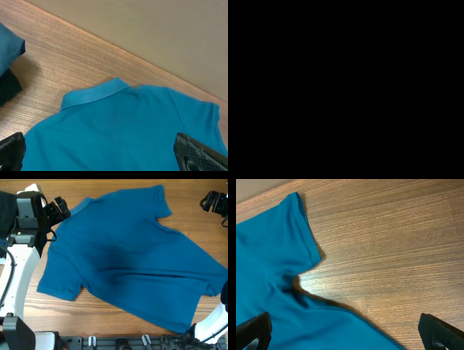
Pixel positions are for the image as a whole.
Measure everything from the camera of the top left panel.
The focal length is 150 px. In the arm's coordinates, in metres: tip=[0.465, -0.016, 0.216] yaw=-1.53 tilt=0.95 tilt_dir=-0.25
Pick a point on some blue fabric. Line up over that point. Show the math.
Blue fabric: at (129, 128)
Where the gripper would land: (55, 151)
Offset right in the image ≈ 0.162 m
Offset up in the image ≈ 0.053 m
Image right, in the arm's axes = (cos(yaw), sin(yaw)) = (cos(-1.53), sin(-1.53)) = (0.041, -0.999)
Image up, in the arm's axes = (-sin(yaw), cos(yaw)) = (0.999, 0.041)
Move = offset right × image right + offset up × image up = 0.162 × (0.041, -0.999) + 0.053 × (0.999, 0.041) = (0.060, -0.160) m
Target = tip + move = (0.465, -0.016) + (0.060, -0.160) = (0.525, -0.176) m
Length of the move = √(0.060² + (-0.160)²) = 0.171 m
Lined up already (within 0.02 m)? 0.171 ≥ 0.02, so no
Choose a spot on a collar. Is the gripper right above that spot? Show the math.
Collar: at (90, 95)
Where the gripper would land: (55, 151)
Offset right in the image ≈ 0.065 m
Offset up in the image ≈ 0.122 m
Image right, in the arm's axes = (cos(yaw), sin(yaw)) = (cos(-1.53), sin(-1.53)) = (0.041, -0.999)
Image up, in the arm's axes = (-sin(yaw), cos(yaw)) = (0.999, 0.041)
Move = offset right × image right + offset up × image up = 0.065 × (0.041, -0.999) + 0.122 × (0.999, 0.041) = (0.125, -0.060) m
Target = tip + move = (0.465, -0.016) + (0.125, -0.060) = (0.590, -0.076) m
Length of the move = √(0.125² + (-0.060)²) = 0.139 m
Lined up (within 0.02 m)? 0.139 ≥ 0.02, so no
